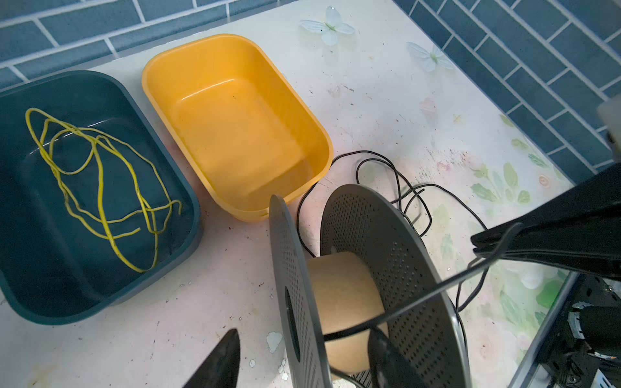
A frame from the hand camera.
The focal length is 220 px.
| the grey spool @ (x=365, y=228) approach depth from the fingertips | 3.0 inches |
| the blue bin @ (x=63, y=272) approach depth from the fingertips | 4.9 inches |
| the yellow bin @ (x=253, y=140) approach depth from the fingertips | 11.3 inches |
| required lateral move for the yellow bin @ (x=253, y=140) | left |
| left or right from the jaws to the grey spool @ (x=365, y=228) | right |
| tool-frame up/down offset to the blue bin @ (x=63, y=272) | 2.8 inches down |
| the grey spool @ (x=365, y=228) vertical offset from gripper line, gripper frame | 0.2 inches up |
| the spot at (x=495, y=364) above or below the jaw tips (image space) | below |
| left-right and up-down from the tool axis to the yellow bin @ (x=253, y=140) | 2.8 inches left, then 1.1 inches up |
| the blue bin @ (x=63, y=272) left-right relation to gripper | left |
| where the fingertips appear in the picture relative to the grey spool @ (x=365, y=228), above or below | below |
